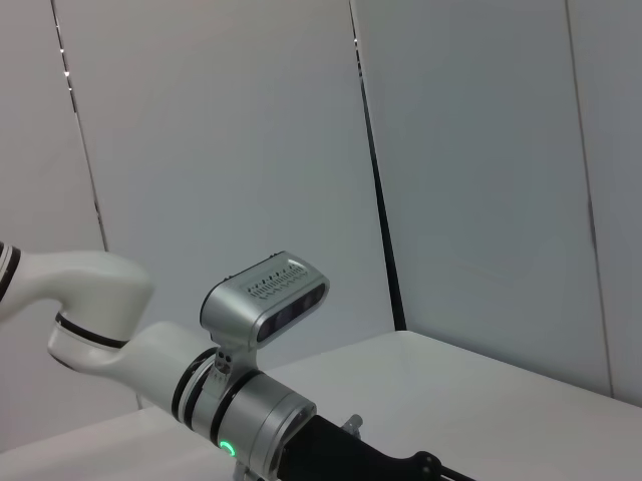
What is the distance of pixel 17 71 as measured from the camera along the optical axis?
0.72 meters

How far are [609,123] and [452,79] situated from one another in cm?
22.1

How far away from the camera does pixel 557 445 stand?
55.2 cm

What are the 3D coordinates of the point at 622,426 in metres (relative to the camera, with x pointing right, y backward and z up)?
(0.272, -0.567, -0.171)

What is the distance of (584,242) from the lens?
62.3cm

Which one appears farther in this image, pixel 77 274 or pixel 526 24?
pixel 526 24

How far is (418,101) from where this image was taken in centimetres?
80.3

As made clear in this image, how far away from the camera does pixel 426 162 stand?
820 millimetres

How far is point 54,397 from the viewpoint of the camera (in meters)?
0.76

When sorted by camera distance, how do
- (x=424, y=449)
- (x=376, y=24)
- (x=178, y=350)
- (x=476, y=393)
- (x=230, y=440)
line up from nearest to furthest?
(x=230, y=440), (x=178, y=350), (x=424, y=449), (x=476, y=393), (x=376, y=24)

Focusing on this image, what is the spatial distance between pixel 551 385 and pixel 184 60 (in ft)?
1.97

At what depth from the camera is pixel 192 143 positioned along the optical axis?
0.81 m

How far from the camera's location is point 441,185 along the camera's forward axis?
0.80 metres

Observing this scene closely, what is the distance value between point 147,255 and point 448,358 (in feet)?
1.39

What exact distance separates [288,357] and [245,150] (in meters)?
0.31

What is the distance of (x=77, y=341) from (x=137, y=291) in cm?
5.6

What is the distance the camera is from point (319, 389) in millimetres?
777

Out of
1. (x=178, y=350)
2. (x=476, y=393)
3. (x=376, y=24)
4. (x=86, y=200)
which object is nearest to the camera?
(x=178, y=350)

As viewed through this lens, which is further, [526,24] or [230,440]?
[526,24]

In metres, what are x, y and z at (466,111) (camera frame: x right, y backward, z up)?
(0.166, -0.727, 0.155)

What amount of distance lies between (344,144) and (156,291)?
0.34 meters

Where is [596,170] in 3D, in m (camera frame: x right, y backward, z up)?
(0.258, -0.589, 0.068)

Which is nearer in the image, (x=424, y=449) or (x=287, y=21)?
(x=424, y=449)
